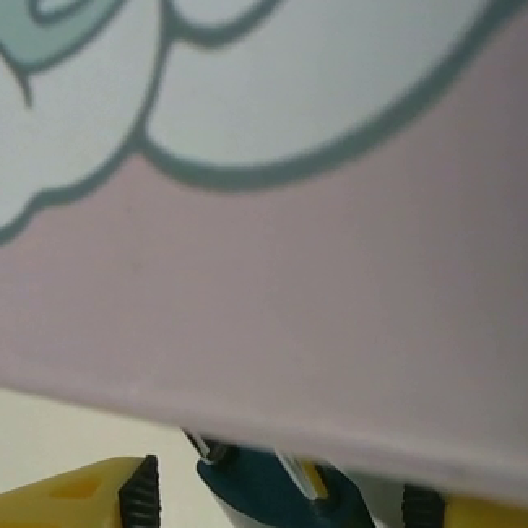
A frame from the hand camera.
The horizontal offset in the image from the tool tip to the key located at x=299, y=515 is 2 millimeters right.
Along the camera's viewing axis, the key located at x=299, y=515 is 80 millimeters out.
